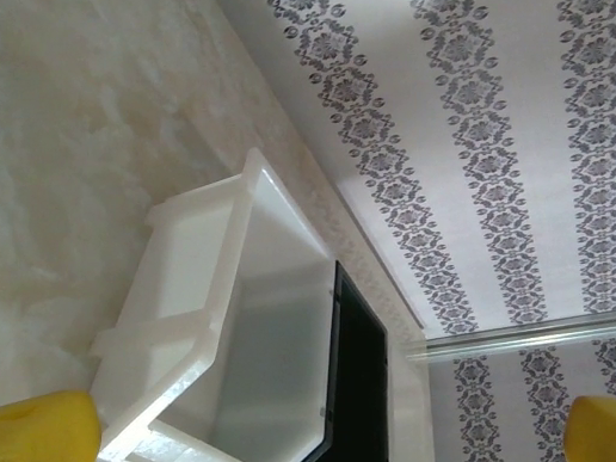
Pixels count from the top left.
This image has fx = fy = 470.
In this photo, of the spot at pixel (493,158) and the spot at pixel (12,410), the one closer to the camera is the spot at pixel (12,410).
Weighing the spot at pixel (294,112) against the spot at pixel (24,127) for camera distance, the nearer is the spot at pixel (24,127).
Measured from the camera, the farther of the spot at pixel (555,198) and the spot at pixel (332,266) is the spot at pixel (555,198).
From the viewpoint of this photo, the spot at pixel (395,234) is 741 millimeters away.
